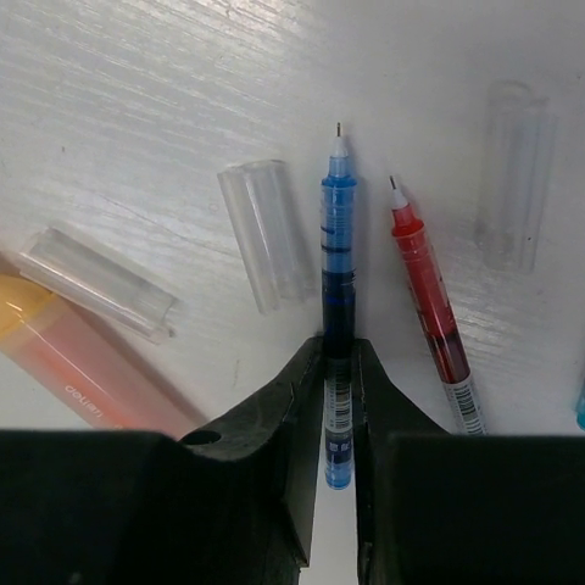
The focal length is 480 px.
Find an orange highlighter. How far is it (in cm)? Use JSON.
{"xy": [31, 323], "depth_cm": 13.3}
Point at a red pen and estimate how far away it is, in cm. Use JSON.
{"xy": [425, 283], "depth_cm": 13.3}
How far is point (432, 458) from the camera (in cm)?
3.3
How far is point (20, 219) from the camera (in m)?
0.128
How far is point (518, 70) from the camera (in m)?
0.112
